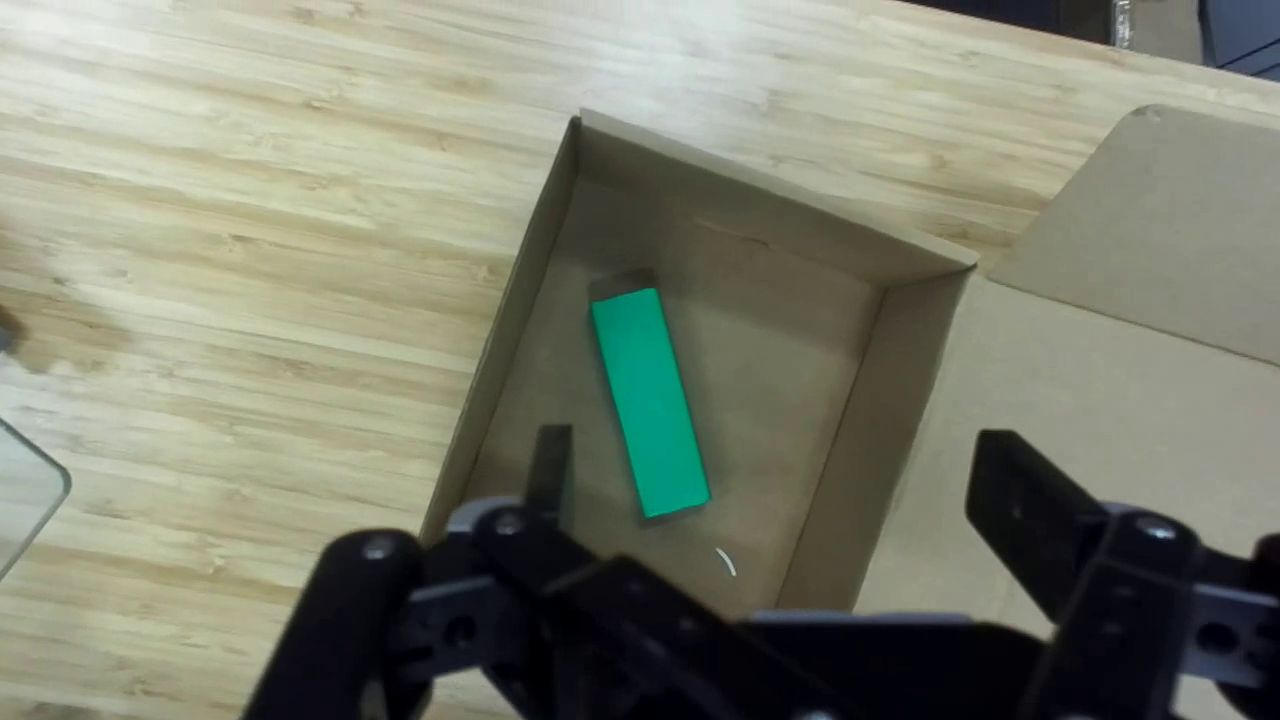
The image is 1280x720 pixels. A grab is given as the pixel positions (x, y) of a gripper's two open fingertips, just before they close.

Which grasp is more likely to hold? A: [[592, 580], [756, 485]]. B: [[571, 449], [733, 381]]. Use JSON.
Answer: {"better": "B", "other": "slips"}

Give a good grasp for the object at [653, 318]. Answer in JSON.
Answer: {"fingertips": [[590, 415], [706, 385]]}

